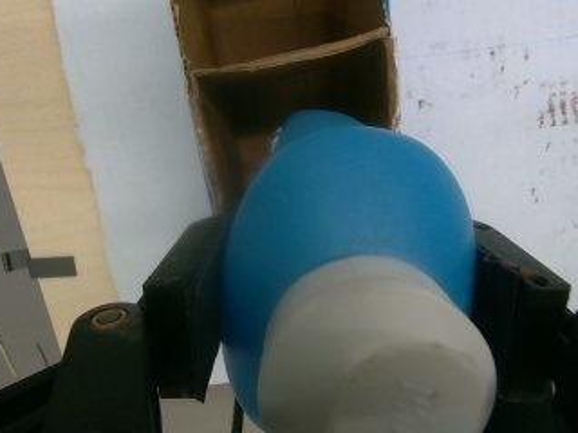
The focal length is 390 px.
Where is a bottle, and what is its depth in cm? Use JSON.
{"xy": [340, 217], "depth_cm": 7.6}
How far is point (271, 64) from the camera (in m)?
0.198
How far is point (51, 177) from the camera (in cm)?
37.4
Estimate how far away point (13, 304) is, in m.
1.058
